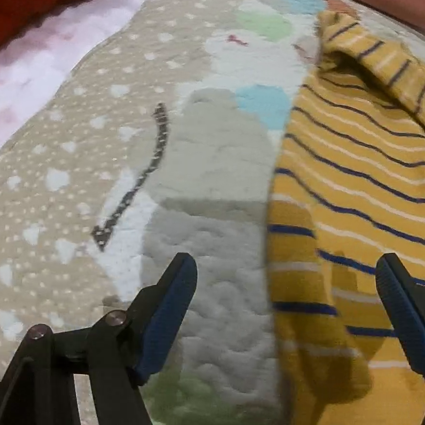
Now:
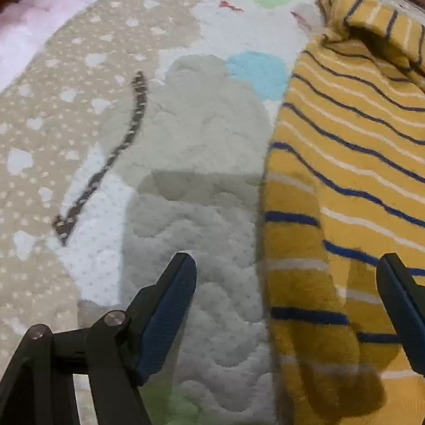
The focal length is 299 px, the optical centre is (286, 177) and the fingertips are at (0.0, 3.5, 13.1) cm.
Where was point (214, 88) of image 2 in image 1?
[226, 119]
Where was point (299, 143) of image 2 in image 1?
[298, 169]
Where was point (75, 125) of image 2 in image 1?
[106, 149]
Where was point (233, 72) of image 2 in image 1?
[241, 105]
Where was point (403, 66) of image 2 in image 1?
[395, 96]
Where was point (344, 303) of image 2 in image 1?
[336, 301]
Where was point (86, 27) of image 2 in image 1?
[108, 58]
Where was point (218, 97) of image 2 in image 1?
[229, 127]
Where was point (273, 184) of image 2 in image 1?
[276, 203]
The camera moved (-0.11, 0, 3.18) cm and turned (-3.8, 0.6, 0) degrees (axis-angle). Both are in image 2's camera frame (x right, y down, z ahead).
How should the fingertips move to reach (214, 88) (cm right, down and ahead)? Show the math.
In image 1: (226, 119)
Lens distortion: too large to triangulate
Depth by eye ≈ 19.3 cm
Right of the camera ≈ -4.9 cm
Down from the camera ≈ -6.1 cm
Offset = (right, down, depth) - fingertips = (-4.9, -6.1, 19.3) - (0.0, 3.5, 13.1) = (-4.9, -9.6, 6.2) cm
Would closing now pinch that exact spot? no
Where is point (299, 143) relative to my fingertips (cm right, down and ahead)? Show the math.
In image 1: (298, 169)
Lens distortion: small
Corrected for the turn = (298, 169) rotated by (3.8, -0.6, 0) degrees = (295, 149)
Shift in y = 149 - 143 = 6 px, too small to triangulate
Depth by eye ≈ 16.9 cm
Right of the camera = (x - centre x) * depth / focal length = (299 - 286) * 16.9 / 299 = 0.7 cm
Down from the camera = (y - centre y) * depth / focal length = (143 - 177) * 16.9 / 299 = -1.9 cm
Offset = (right, down, depth) - fingertips = (0.7, -1.9, 16.9) - (0.0, 3.5, 13.1) = (0.7, -5.4, 3.8) cm
Would closing now pinch that exact spot? no
